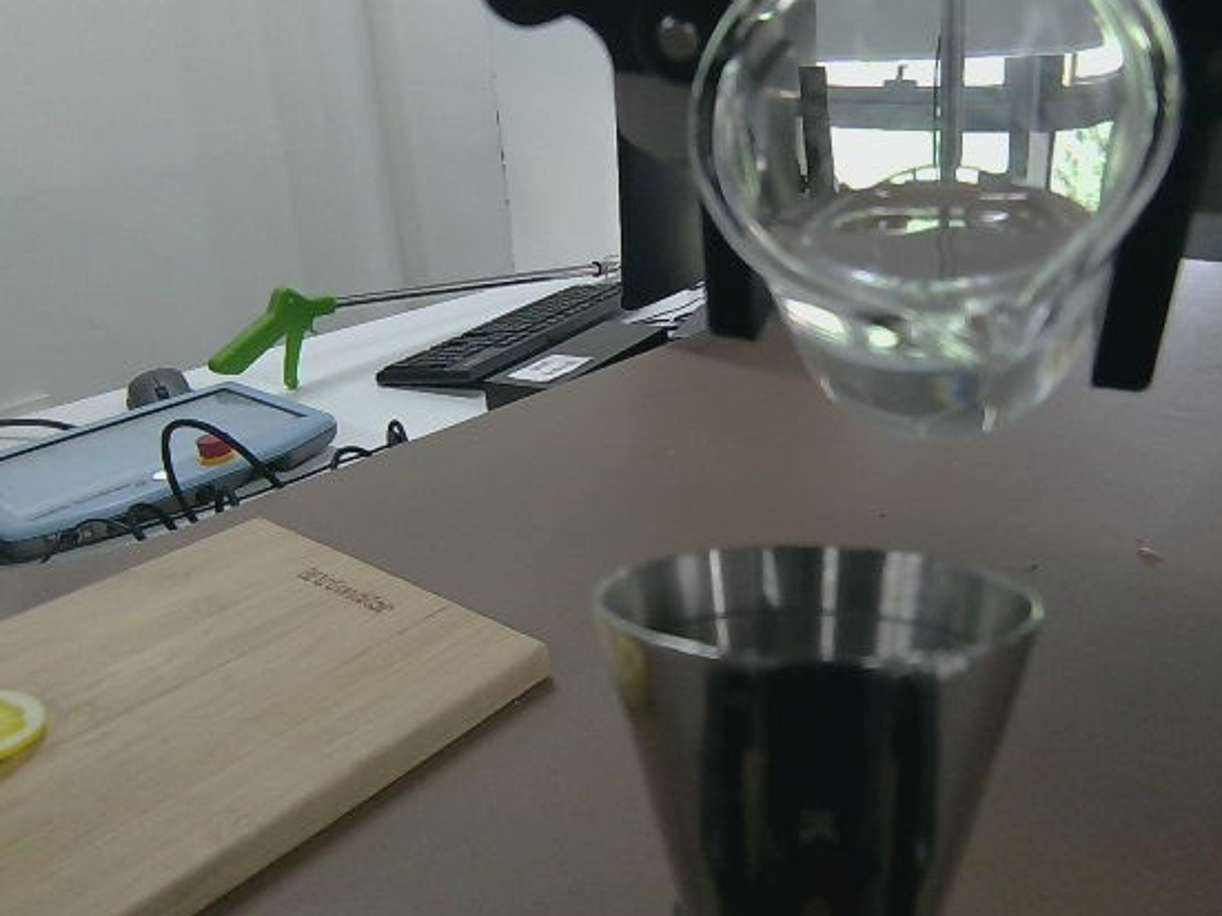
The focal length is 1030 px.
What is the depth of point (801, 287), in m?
0.191
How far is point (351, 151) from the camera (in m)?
2.505
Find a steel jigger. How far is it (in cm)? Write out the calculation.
Location: (817, 728)
Endpoints: (633, 735), (1003, 735)
Apparent size = 1003 − 633 = 370 px
Real size ≈ 3.6 cm
Depth = focal length × real size / apparent size = 1030 × 3.6 / 370 = 10.0 cm
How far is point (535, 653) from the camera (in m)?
0.455
